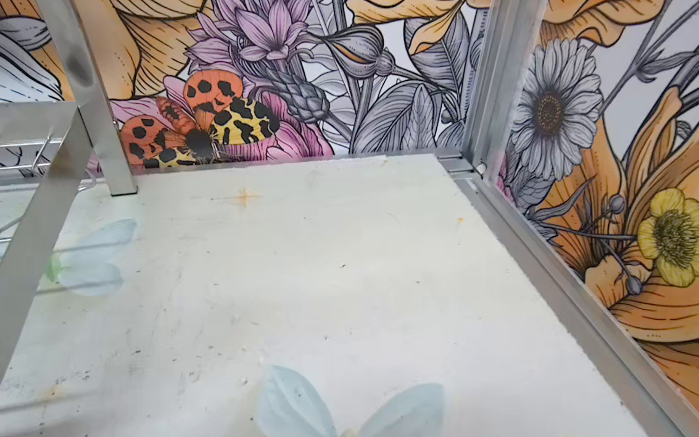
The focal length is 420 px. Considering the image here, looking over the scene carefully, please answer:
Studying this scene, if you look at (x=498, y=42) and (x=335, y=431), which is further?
(x=498, y=42)

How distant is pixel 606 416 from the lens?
0.22 meters

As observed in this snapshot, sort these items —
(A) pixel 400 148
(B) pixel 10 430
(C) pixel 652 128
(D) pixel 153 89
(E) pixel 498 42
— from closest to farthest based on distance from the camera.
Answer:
(B) pixel 10 430
(C) pixel 652 128
(D) pixel 153 89
(E) pixel 498 42
(A) pixel 400 148

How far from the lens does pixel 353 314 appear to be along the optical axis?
27.1cm

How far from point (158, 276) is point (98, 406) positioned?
0.10 m

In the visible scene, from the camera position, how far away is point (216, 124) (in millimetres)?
438

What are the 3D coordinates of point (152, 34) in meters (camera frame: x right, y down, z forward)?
(-0.167, -0.143, 0.385)

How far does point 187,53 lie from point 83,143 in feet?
0.41

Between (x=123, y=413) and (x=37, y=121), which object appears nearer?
(x=123, y=413)

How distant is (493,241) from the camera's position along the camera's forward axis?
1.112 feet

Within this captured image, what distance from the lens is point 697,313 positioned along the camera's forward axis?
27.1 cm

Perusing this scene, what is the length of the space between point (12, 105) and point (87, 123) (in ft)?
0.16

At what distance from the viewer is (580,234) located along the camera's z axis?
0.38 metres

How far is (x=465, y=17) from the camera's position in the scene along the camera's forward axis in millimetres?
439

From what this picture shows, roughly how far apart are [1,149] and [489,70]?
447 millimetres

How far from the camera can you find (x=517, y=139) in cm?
46.0

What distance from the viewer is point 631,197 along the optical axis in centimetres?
32.2

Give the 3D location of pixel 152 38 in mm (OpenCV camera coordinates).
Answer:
(-168, -141, 386)

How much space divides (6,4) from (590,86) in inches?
18.50

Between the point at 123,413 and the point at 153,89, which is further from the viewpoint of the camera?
the point at 153,89

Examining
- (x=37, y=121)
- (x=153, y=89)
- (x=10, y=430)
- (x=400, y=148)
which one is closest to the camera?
(x=10, y=430)

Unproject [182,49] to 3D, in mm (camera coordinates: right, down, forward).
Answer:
(-146, -136, 396)

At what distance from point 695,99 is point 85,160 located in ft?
1.38
